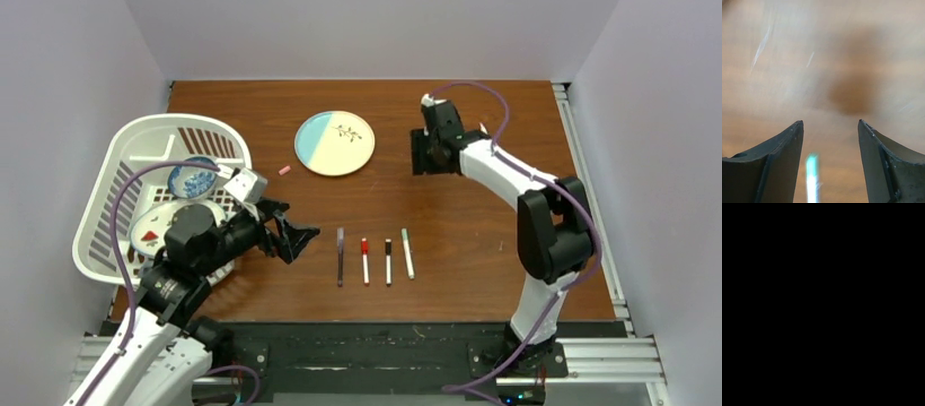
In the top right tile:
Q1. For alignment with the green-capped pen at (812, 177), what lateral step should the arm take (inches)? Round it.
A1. left 1 in

